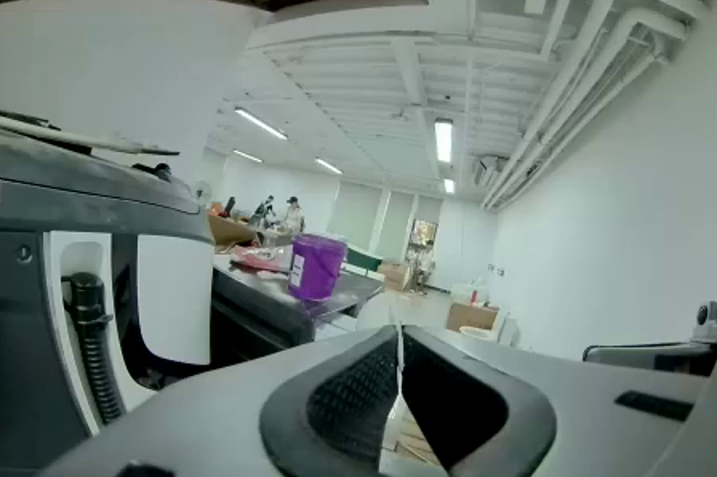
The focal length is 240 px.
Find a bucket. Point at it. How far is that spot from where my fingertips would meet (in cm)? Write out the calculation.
Where the fingertips would meet: at (410, 318), depth ≈ 11.0 cm
Bucket: at (319, 255), depth ≈ 62.5 cm
Forward = object depth − fingertip depth = 62.5 − 11.0 = 51.5 cm
Right of the fingertips ≈ -20.8 cm
Down from the fingertips ≈ 7.4 cm
Straight-line distance = √(forward² + right² + down²) = √(51.5² + (-20.8)² + 7.4²) = 56.0 cm
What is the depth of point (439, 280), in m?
5.14
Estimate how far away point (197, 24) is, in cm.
104.3
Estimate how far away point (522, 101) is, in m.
2.14
